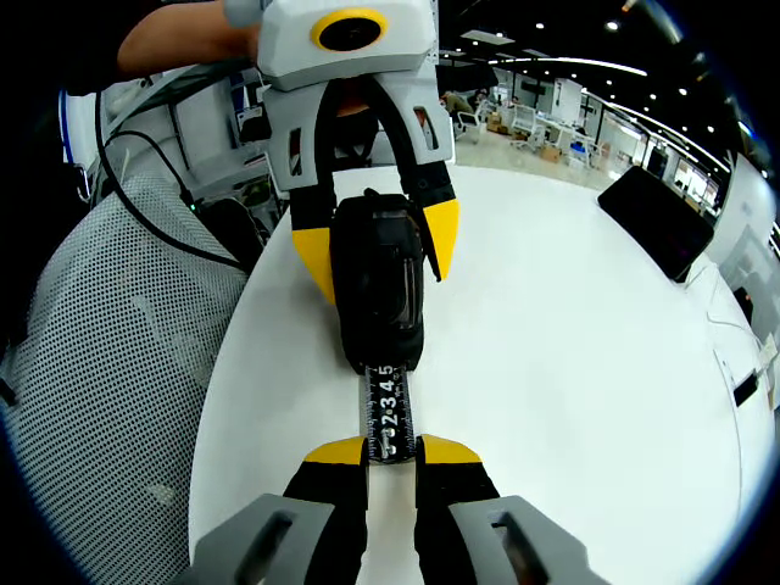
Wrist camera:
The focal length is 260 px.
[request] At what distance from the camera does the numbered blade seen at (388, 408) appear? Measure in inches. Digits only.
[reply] 5.0
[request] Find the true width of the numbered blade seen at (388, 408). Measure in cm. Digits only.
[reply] 2.2
